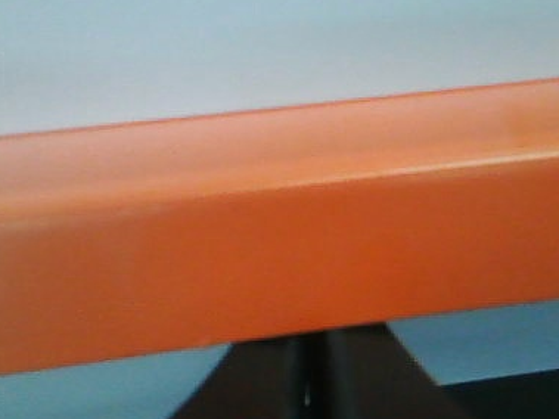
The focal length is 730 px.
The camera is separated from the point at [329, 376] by eighty-six millimetres.
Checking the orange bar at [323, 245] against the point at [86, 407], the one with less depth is the orange bar at [323, 245].
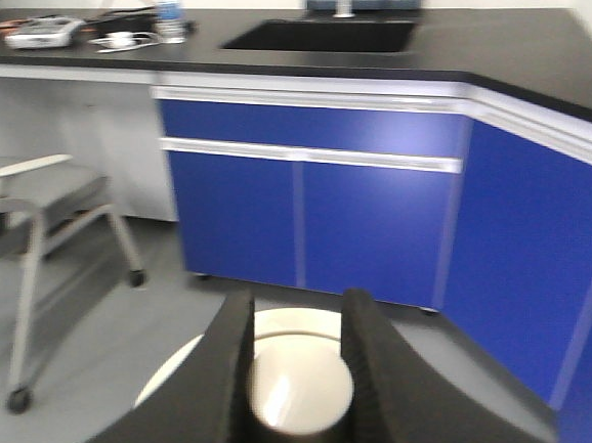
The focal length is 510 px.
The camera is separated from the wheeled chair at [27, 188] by one thousand three hundred thirteen millimetres.
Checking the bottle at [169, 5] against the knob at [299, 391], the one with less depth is the knob.
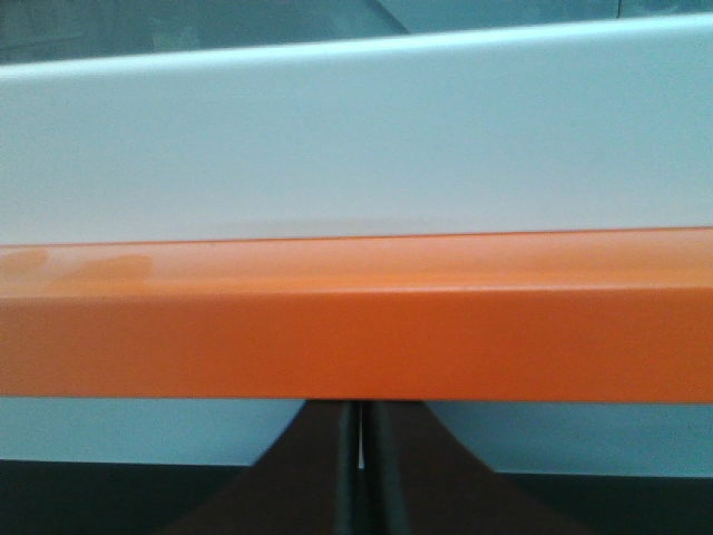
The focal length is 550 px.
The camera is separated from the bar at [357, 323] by eighty-seven millimetres.
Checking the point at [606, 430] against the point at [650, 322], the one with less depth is the point at [650, 322].
